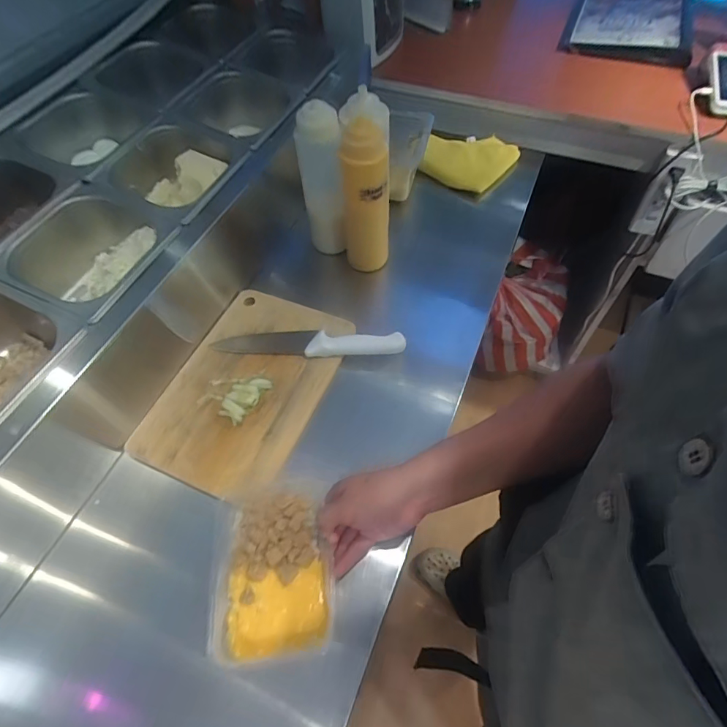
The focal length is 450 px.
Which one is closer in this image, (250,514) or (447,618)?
(250,514)

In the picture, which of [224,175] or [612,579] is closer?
[612,579]

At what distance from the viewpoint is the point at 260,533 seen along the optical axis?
0.481 m

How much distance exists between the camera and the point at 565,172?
1.040m

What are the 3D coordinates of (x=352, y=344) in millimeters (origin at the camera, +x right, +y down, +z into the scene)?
(-15, -26, 619)

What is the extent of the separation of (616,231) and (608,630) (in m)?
1.330

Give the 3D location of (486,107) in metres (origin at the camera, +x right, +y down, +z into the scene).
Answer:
(0.252, -0.526, 0.919)

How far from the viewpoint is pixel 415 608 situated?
1.207 meters

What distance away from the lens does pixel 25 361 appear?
548 millimetres

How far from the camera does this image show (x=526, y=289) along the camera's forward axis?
4.279ft

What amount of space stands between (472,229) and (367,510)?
107.0 centimetres

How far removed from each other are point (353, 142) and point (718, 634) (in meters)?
0.583

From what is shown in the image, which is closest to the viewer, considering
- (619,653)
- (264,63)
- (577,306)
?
(619,653)

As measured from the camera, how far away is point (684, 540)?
0.595 ft

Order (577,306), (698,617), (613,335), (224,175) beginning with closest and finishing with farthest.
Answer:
1. (698,617)
2. (224,175)
3. (613,335)
4. (577,306)

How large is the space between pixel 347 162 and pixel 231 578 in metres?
0.519

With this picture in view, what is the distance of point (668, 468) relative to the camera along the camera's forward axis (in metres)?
0.210

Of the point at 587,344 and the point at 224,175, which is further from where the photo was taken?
the point at 587,344

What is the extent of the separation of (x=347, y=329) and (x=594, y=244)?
3.338ft

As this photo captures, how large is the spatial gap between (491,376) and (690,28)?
3.292 feet

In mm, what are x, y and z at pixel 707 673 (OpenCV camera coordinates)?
(127, 114, 165)

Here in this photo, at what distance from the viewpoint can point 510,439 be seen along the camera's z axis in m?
0.418

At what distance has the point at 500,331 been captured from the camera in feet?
4.267
